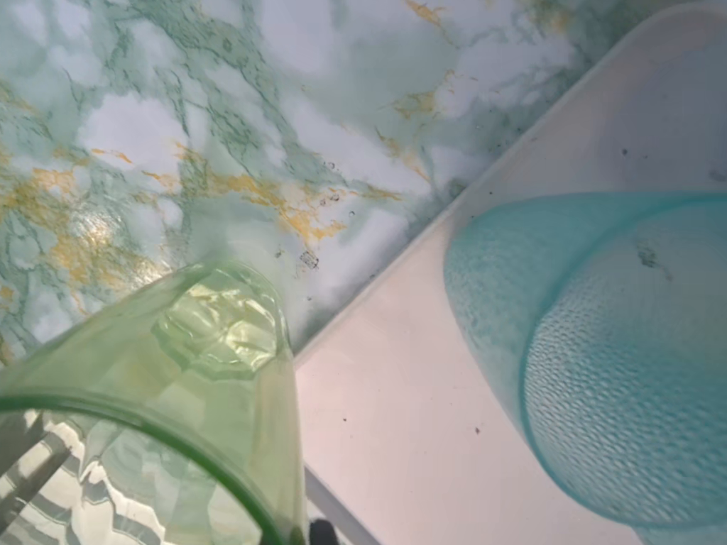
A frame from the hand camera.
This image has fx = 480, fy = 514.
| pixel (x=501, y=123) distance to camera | 22.7cm |
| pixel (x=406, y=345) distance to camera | 24.1cm |
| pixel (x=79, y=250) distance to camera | 21.8cm |
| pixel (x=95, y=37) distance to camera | 20.1cm |
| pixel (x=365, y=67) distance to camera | 21.6cm |
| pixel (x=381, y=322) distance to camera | 23.7cm |
